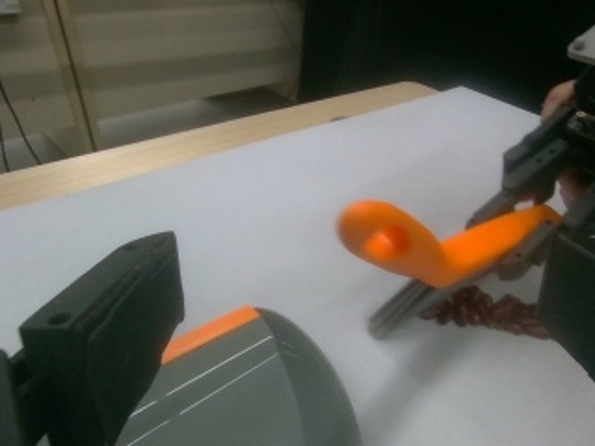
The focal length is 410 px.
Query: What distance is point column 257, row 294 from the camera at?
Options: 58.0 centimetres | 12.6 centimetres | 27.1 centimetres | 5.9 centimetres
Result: 27.1 centimetres
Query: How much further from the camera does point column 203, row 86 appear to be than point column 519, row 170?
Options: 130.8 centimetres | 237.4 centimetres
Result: 130.8 centimetres
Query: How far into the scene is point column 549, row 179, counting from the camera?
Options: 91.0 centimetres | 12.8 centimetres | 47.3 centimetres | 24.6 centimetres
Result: 24.6 centimetres
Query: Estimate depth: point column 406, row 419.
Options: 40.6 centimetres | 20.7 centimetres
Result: 20.7 centimetres
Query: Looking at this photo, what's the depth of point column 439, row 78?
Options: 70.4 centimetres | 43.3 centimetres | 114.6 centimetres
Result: 114.6 centimetres
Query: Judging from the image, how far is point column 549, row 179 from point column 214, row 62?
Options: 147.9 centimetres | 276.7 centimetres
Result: 147.9 centimetres
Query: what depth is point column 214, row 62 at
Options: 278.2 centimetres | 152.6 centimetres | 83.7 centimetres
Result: 152.6 centimetres
